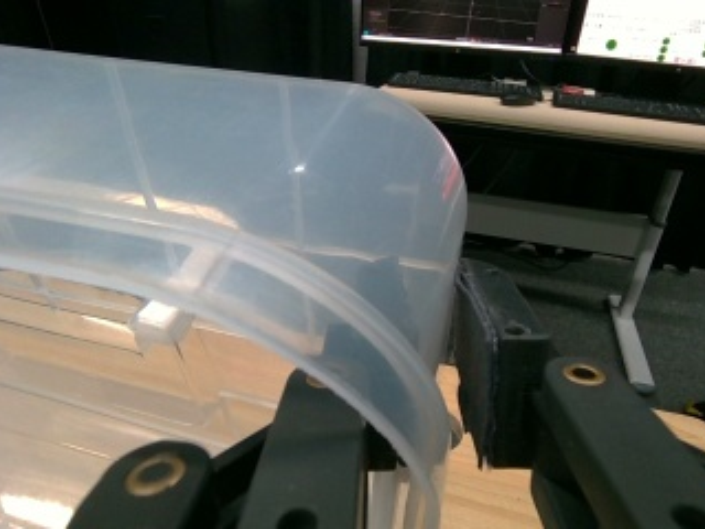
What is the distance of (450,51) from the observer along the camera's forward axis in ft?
4.781

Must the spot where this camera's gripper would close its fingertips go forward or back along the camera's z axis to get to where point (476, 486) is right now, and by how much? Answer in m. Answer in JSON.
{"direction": "forward", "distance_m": 0.244}

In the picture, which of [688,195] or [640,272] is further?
[688,195]

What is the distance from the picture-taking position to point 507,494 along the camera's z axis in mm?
349

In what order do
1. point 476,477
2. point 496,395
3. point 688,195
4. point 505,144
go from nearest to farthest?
point 496,395 < point 476,477 < point 505,144 < point 688,195

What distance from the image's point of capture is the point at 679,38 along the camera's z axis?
123.9 centimetres

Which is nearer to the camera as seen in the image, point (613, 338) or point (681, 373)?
point (681, 373)

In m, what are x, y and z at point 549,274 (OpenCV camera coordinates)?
(0.820, 0.041, 1.931)

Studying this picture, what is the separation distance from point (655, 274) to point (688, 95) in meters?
0.831

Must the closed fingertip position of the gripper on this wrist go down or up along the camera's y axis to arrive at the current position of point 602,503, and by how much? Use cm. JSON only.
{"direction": "down", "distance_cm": 1.8}

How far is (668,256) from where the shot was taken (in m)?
1.965

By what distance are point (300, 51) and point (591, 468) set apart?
6.932 ft

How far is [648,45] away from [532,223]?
2.061ft

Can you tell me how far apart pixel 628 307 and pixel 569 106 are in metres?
0.789

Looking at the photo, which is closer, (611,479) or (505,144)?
(611,479)

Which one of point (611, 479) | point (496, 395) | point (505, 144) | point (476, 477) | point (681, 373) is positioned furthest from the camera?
point (681, 373)

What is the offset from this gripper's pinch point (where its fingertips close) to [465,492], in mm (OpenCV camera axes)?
(67, 164, 239)

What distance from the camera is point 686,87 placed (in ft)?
4.517

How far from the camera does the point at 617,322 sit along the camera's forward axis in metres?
1.598

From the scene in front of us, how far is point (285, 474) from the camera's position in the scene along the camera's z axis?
52 millimetres

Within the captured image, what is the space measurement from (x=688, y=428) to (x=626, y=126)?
33.87 inches

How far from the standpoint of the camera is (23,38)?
4.069 feet

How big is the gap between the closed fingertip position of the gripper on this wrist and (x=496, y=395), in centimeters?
4.2

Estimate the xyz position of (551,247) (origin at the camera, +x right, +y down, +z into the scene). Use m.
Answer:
(0.870, -0.072, 2.024)

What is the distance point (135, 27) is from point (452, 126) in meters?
0.967

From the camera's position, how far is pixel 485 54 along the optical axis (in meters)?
1.423

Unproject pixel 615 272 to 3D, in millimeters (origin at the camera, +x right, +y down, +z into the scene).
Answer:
(1119, 33, 1949)
